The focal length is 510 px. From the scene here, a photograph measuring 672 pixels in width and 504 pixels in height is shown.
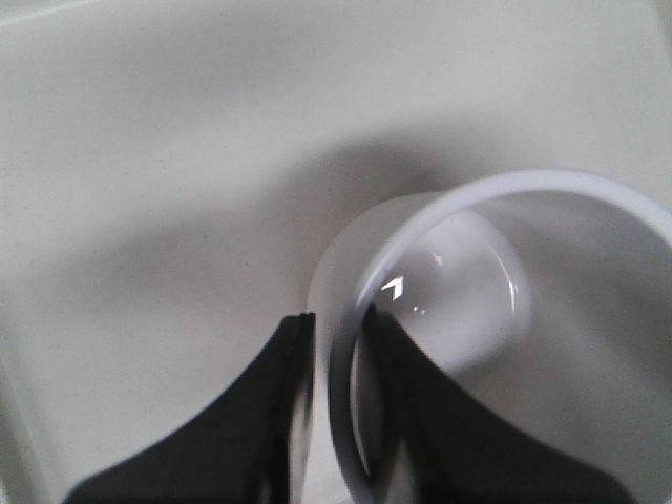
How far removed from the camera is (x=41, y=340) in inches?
6.82

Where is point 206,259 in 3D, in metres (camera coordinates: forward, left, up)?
(0.184, 0.047, -0.011)

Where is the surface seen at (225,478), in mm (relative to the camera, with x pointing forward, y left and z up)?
(60, 13, -29)

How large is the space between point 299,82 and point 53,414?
0.14 m

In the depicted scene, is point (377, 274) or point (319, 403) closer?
point (377, 274)

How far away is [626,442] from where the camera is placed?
0.460 feet

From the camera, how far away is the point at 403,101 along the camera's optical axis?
0.20 m

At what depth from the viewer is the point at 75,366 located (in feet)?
0.57

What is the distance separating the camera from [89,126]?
0.18 metres

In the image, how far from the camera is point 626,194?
120mm

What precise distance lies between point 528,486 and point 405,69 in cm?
16.9

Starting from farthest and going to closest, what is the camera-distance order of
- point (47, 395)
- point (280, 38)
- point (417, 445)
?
point (280, 38)
point (47, 395)
point (417, 445)

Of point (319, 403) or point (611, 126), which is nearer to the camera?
point (319, 403)

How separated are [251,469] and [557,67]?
0.676 feet

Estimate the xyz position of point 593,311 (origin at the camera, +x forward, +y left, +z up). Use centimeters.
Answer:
(15.8, -7.8, -2.5)

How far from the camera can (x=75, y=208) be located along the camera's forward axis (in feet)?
0.58

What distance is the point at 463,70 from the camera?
0.21m

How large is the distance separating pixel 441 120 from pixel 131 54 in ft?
0.38

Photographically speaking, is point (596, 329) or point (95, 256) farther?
point (95, 256)

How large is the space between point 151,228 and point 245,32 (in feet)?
0.26

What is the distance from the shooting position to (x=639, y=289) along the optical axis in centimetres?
13.8

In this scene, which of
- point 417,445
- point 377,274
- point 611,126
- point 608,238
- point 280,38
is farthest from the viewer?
point 611,126

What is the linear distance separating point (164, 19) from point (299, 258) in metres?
0.10
